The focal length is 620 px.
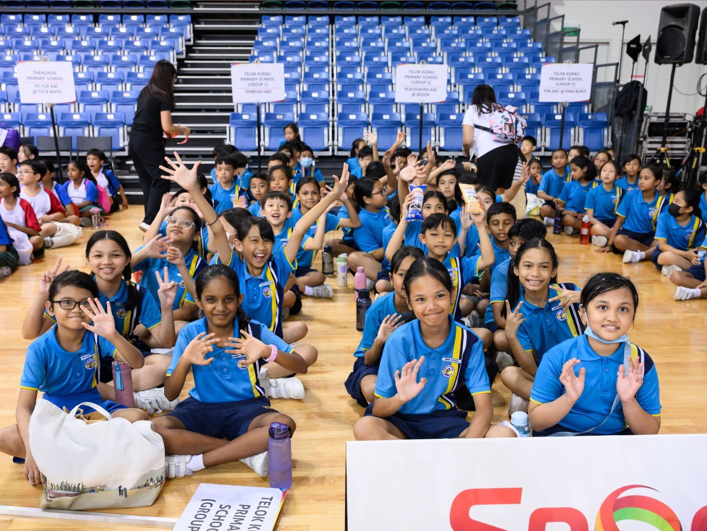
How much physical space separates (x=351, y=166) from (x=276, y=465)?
5345 millimetres

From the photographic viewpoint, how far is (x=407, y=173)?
3.93 m

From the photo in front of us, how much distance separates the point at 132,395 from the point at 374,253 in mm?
2418

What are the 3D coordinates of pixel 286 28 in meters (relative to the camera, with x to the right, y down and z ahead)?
(-1.25, -4.43, 11.70)

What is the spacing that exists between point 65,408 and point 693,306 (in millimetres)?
3967

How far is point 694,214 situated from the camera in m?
4.98

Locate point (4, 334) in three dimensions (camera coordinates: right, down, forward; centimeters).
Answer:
(-211, 41, 379)

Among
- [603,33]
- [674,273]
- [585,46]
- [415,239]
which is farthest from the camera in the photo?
[603,33]

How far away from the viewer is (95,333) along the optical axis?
2368mm

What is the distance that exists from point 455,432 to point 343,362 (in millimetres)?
1222

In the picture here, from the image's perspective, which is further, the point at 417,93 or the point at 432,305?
the point at 417,93

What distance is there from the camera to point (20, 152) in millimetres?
7207

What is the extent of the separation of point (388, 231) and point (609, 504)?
2.89 metres

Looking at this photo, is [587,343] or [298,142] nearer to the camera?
[587,343]

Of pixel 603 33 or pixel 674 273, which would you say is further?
pixel 603 33

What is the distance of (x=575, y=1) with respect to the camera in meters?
12.3

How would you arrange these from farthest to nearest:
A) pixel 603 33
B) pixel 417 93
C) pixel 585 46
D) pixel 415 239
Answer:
pixel 603 33 > pixel 585 46 > pixel 417 93 > pixel 415 239

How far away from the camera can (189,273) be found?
11.1 ft

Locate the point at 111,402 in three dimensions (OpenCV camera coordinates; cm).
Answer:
(-99, 56, 256)

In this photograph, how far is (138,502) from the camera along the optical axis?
2118 millimetres

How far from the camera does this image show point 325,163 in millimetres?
9071

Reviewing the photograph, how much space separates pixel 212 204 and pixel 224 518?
325cm

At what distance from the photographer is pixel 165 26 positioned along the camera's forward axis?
1164 cm
